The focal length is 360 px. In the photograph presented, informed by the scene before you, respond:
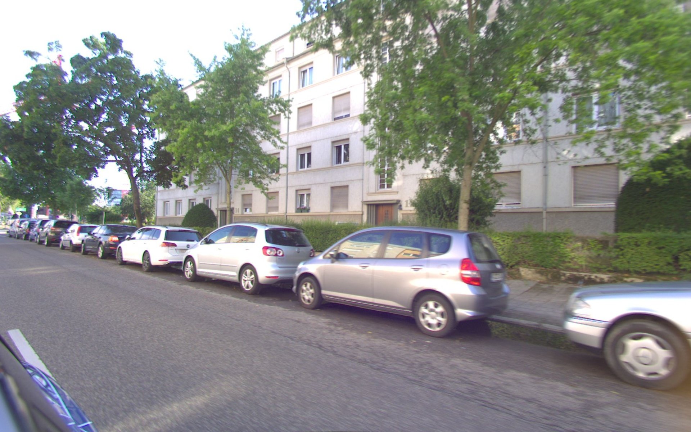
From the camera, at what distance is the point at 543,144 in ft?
51.7

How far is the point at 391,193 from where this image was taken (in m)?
21.1

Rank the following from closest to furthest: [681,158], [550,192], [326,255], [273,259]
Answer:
[326,255] < [273,259] < [681,158] < [550,192]

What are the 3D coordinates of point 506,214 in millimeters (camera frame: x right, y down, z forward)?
(7719, -18, 16695)

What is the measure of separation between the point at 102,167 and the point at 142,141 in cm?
497

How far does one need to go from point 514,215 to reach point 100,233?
18267mm

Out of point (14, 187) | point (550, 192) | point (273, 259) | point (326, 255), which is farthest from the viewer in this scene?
point (14, 187)

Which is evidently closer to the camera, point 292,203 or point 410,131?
point 410,131

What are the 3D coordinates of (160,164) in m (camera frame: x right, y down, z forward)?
(-15.20, -4.12, 30.38)

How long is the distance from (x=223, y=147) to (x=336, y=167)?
8724 millimetres

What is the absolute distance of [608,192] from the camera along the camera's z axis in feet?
47.0

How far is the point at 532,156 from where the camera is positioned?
16045 millimetres

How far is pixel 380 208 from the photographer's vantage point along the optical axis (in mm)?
22211

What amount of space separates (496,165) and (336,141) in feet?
43.5

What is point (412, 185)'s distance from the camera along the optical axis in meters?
20.1

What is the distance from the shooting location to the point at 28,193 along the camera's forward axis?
4291cm

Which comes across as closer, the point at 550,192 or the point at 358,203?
the point at 550,192

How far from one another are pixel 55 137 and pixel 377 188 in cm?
1984

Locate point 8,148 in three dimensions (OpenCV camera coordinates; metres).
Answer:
(-18.06, -3.48, 19.53)

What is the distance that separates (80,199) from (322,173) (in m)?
29.5

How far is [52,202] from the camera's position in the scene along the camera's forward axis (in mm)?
44221

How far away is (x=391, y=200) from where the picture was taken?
68.0 ft

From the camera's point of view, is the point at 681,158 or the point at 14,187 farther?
the point at 14,187
